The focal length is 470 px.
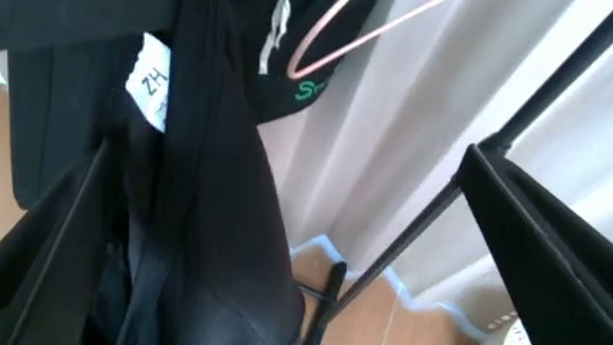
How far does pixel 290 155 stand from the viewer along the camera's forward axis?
109.2cm

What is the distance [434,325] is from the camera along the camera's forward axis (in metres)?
1.321

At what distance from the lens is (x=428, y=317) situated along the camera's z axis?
1331mm

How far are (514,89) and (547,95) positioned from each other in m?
0.250

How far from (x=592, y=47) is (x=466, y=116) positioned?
0.342m

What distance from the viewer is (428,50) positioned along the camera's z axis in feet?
2.539

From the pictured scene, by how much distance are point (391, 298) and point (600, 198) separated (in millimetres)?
675

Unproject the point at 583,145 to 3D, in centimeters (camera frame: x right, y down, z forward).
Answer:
(41.9, -4.1, 75.4)

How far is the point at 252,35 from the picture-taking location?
21.48 inches

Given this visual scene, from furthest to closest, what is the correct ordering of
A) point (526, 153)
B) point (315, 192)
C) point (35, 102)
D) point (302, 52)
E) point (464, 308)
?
point (464, 308), point (315, 192), point (526, 153), point (302, 52), point (35, 102)

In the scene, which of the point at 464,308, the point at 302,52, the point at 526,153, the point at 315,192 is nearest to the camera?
the point at 302,52

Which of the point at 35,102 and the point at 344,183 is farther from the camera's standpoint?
the point at 344,183

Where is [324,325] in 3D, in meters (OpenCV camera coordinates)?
(0.043, 0.387, 1.178)

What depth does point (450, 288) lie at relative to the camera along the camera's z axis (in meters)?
1.207

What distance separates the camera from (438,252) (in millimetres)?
1150

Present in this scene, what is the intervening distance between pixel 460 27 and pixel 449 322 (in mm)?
898

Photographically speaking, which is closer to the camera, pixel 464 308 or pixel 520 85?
pixel 520 85

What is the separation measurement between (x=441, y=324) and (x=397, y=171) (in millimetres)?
587

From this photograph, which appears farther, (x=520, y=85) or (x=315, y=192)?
(x=315, y=192)

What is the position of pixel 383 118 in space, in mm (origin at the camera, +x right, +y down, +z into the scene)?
(142, -103, 903)

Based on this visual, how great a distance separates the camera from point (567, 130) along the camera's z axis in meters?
0.773

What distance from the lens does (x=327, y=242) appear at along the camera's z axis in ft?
4.458

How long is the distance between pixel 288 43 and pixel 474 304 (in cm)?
95.3
